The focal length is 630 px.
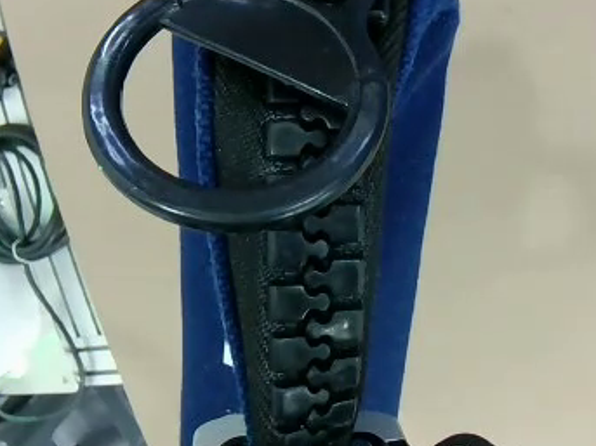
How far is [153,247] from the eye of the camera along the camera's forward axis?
43.9 centimetres

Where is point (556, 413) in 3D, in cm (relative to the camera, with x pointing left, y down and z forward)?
(-17.5, 13.0, 39.1)

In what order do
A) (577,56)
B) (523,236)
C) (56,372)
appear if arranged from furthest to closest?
(56,372) > (523,236) > (577,56)

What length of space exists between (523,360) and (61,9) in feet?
1.29

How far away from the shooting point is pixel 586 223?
0.35 meters

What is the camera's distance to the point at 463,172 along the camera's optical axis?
1.195 feet

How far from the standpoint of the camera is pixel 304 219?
0.261ft

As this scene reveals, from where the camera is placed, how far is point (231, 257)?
0.09m

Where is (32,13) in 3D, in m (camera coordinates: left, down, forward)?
(0.193, -0.152, 0.414)

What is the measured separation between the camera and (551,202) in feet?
1.16

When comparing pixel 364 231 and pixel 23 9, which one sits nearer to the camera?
pixel 364 231

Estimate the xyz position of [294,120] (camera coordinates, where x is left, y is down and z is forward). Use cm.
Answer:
(0.0, -1.3, 8.1)

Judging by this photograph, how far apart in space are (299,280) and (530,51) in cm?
30.1

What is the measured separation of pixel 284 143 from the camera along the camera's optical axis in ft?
0.26

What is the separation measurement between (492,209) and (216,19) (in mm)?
313

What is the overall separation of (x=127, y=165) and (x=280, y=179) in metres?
0.02

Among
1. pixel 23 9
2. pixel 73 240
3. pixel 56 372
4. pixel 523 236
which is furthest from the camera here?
pixel 56 372

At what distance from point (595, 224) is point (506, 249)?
0.06 metres

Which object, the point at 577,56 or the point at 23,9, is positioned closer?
the point at 577,56

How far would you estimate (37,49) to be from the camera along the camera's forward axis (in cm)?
42.1

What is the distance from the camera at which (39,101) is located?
0.43 metres

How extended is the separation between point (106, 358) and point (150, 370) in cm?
20.8

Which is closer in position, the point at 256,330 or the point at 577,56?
the point at 256,330
